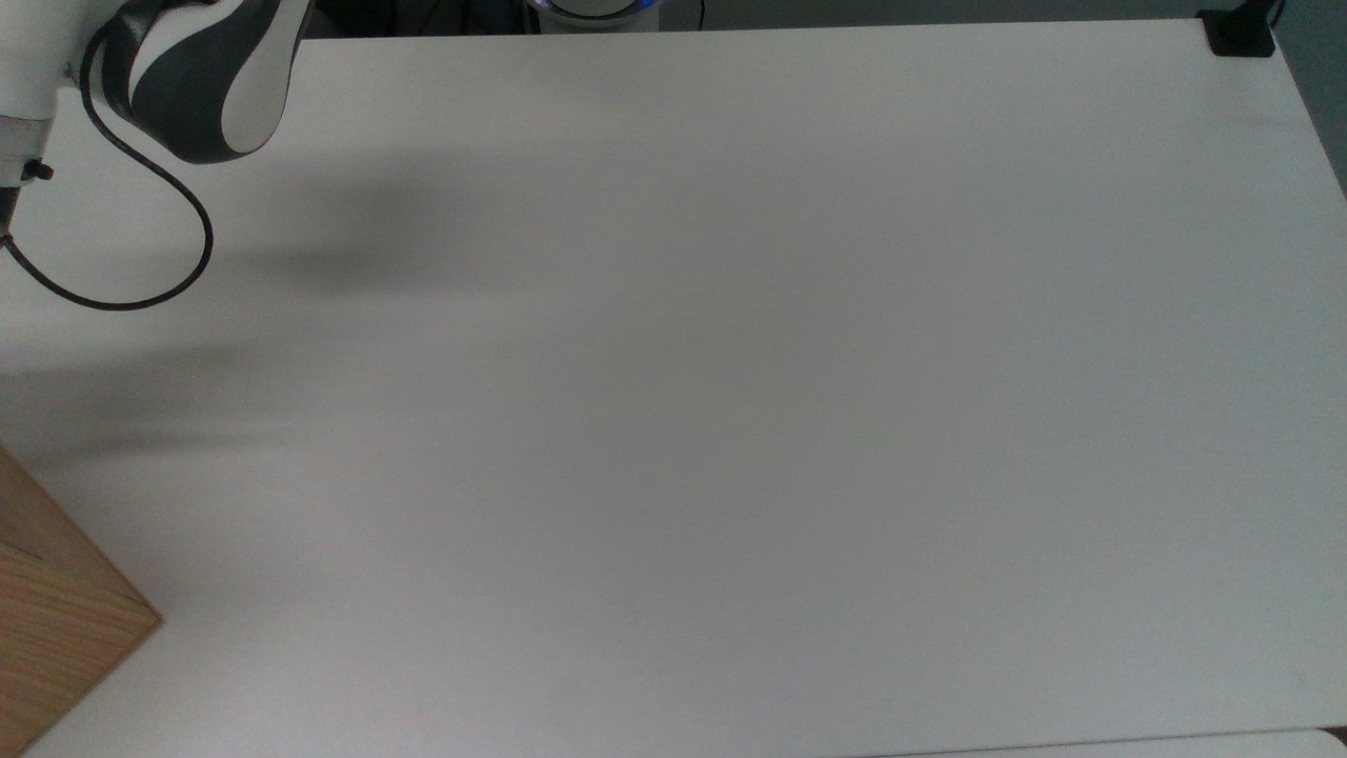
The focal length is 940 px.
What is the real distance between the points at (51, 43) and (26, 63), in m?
0.02
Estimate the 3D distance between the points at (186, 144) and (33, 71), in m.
0.09
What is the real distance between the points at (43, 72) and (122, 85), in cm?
4.5
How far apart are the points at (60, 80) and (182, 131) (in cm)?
9.0
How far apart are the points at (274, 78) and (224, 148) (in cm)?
5.7
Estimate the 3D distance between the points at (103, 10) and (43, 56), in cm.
5.8
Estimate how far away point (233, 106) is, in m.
0.61
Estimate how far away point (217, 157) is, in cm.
63.2
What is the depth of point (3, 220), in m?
0.60
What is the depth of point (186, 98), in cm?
59.1
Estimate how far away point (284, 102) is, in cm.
65.2
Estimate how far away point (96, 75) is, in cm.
60.4
